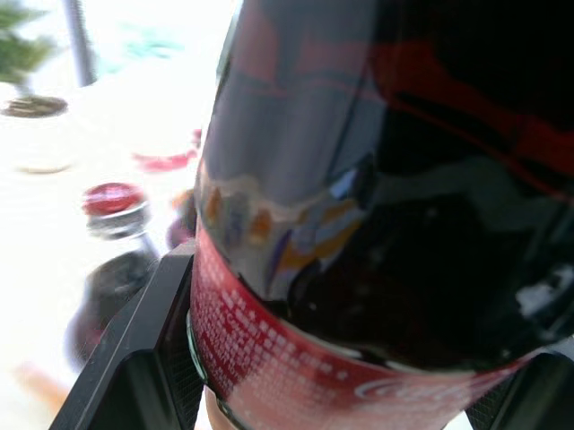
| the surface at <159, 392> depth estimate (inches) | 2.5 |
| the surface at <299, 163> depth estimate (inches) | 2.1 |
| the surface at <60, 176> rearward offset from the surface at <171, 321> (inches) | 14.9 |
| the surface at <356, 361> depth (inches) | 2.2 |
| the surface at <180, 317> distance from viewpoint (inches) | 2.5 |
